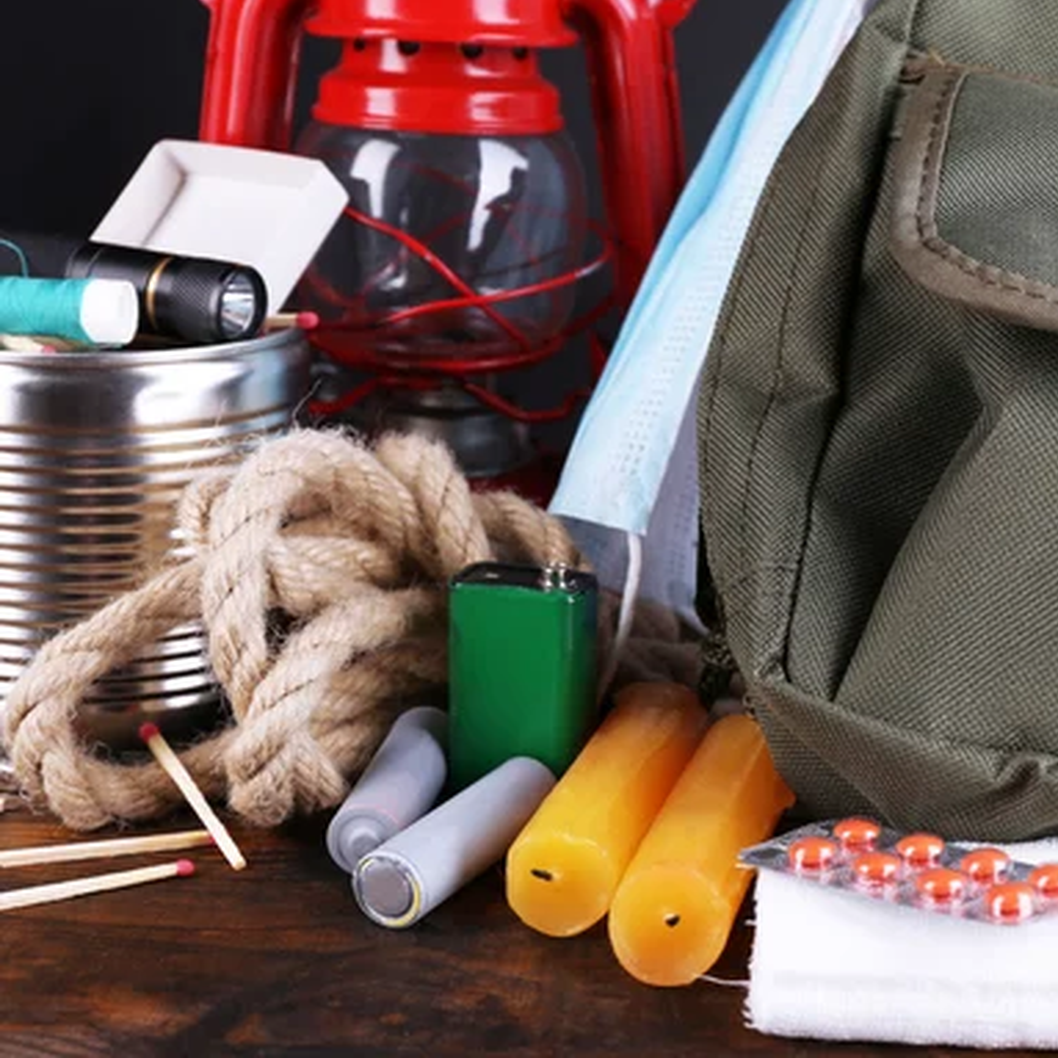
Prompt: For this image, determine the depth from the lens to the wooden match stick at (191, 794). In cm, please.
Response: approximately 67.9 cm

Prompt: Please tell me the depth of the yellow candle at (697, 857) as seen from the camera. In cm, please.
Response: approximately 63.3 cm

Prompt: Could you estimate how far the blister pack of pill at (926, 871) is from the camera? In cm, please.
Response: approximately 62.1 cm

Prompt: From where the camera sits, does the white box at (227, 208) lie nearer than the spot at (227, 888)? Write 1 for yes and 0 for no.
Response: 0

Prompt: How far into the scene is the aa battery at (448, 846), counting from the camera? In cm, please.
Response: approximately 64.6 cm

